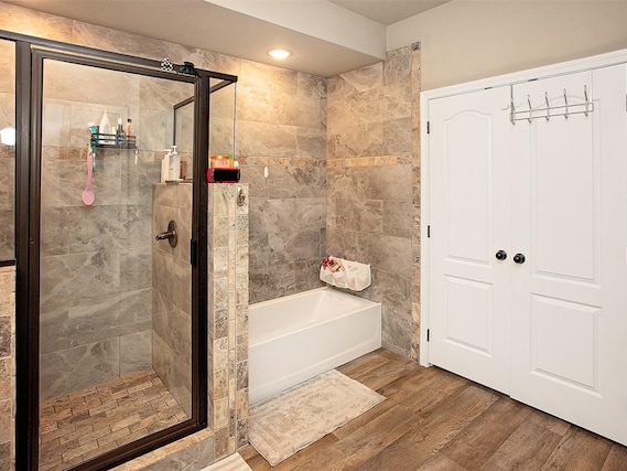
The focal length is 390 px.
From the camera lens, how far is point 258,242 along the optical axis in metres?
3.52

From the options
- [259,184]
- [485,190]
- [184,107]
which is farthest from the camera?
[259,184]

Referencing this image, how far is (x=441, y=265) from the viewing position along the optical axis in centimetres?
304

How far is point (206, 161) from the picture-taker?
2.10 meters

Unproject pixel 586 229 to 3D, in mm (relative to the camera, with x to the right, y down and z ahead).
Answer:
(1596, -32, 2255)

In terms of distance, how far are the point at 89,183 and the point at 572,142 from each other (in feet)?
9.32

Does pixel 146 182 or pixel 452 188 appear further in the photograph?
pixel 452 188

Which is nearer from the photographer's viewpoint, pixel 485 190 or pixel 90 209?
pixel 90 209

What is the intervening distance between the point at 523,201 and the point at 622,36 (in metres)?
1.01

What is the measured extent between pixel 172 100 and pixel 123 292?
1.18 metres

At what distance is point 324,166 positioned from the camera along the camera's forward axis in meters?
3.95

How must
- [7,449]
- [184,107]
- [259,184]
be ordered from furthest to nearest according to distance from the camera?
[259,184], [184,107], [7,449]

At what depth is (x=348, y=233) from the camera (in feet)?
12.4

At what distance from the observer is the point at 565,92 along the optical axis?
230 centimetres

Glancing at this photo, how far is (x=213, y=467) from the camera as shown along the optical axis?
80.5 inches

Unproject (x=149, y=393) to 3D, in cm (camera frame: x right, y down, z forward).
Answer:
(-93, 89, 223)

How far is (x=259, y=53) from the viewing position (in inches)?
125

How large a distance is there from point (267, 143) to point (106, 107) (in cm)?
150

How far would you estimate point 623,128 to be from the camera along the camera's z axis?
2.10 metres

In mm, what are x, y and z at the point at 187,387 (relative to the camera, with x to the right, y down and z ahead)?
(-692, 838, 2158)

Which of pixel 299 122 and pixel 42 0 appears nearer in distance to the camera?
pixel 42 0

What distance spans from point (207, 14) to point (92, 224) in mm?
1476

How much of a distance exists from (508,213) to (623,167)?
665 mm
